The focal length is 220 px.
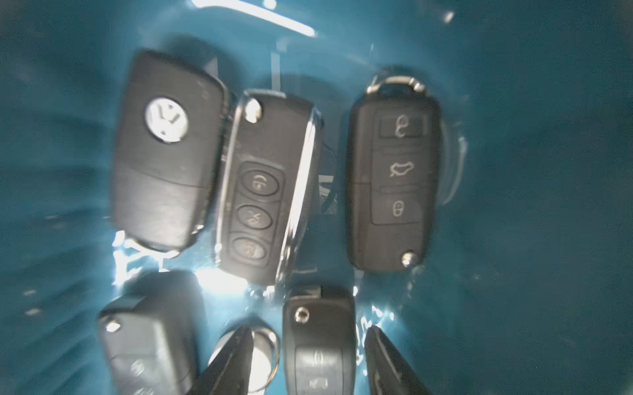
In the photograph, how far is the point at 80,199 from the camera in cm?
8.4

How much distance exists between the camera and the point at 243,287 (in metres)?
0.11

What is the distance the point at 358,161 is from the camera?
81 millimetres

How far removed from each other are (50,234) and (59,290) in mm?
24

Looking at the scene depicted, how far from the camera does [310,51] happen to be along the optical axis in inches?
3.37

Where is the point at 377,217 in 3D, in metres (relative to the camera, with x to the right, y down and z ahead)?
(0.027, 0.003, 0.086)

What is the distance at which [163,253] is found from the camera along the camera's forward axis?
91 millimetres

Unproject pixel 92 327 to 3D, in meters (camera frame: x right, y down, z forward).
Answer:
(-0.102, 0.052, 0.105)

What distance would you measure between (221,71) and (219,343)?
0.396ft

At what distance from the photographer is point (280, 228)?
0.269ft

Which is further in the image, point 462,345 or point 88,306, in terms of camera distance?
point 88,306

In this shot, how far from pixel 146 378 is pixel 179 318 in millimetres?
29

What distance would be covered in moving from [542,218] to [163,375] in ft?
0.51

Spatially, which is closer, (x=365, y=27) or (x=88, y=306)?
(x=365, y=27)

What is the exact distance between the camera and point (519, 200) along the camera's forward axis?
0.07 metres

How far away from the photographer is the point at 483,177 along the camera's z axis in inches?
3.35
